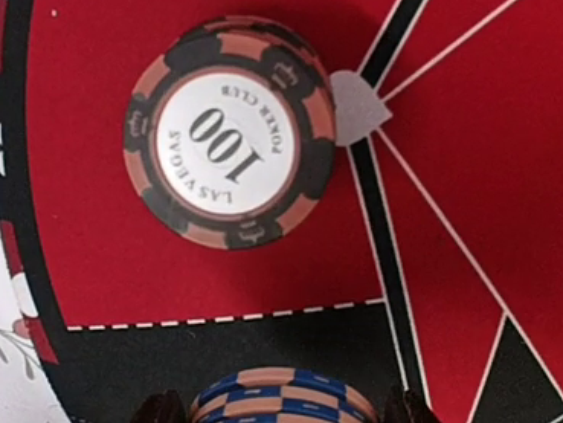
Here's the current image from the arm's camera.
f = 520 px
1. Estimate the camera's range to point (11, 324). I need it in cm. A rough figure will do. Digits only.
15
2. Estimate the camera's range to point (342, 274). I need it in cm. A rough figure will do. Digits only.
12
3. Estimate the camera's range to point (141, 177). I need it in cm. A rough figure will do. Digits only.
10
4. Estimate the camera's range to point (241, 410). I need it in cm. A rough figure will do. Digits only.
9
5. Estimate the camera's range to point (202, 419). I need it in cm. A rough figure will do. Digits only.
9
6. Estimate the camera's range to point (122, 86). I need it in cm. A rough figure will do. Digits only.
12
